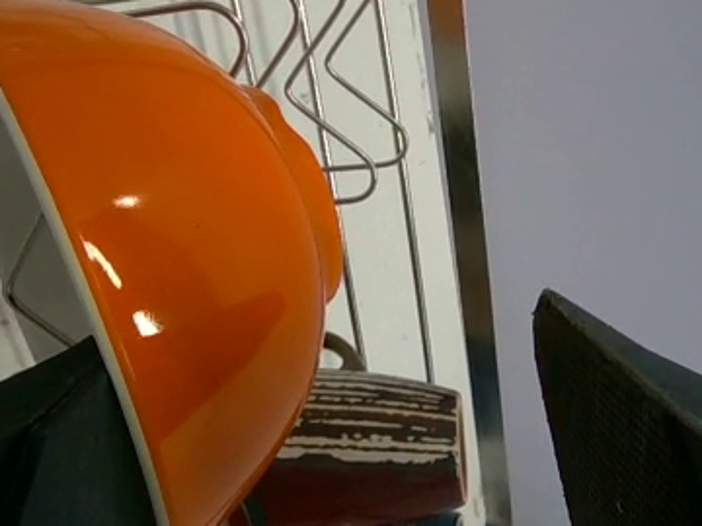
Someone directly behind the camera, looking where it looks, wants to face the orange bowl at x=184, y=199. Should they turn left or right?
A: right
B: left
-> B: left
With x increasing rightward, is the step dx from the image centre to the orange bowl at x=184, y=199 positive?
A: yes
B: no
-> B: no
